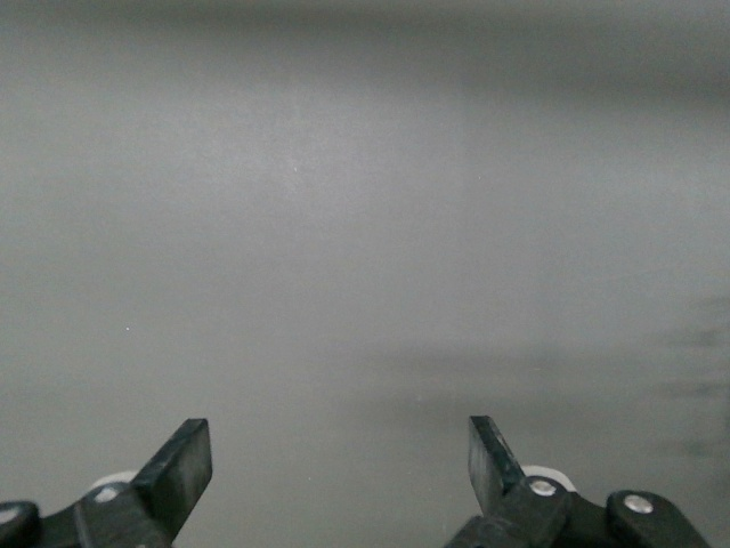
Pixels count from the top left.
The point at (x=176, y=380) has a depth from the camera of 58cm.
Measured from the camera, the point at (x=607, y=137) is 54cm away.
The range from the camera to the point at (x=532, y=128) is 54cm.
